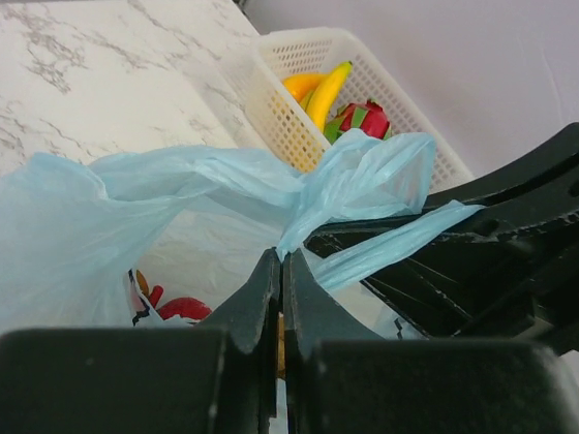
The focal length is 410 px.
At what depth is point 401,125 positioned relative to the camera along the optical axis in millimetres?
655

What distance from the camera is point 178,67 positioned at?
1.823 ft

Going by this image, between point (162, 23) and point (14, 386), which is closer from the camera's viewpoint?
point (14, 386)

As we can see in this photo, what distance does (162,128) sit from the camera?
1.615 feet

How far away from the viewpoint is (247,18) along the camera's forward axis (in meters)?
0.766

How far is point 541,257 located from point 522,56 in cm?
50.6

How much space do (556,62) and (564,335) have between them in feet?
1.653

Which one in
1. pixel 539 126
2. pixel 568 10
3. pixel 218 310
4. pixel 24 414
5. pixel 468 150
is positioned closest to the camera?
pixel 24 414

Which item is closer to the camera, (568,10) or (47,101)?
(47,101)

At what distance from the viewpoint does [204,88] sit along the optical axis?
1.845 feet

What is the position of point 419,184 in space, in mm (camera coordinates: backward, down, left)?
(-171, -14, -55)

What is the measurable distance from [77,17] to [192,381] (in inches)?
23.81

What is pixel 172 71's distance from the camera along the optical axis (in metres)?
0.545

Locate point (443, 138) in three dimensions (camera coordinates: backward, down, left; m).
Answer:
(-0.635, -0.123, -0.241)

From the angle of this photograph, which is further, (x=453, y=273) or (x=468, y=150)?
(x=468, y=150)

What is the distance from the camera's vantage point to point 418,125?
2.113 ft

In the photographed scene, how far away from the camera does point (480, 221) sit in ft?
0.513

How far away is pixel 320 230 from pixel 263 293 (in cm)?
9.0

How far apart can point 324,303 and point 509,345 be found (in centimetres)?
6.4

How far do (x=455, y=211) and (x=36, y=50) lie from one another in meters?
0.495

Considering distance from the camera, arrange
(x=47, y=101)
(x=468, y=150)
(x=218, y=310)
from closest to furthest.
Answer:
(x=218, y=310)
(x=47, y=101)
(x=468, y=150)

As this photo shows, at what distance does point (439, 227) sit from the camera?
0.163 meters

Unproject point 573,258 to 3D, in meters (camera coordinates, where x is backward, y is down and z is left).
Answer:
(-0.137, 0.014, -0.096)
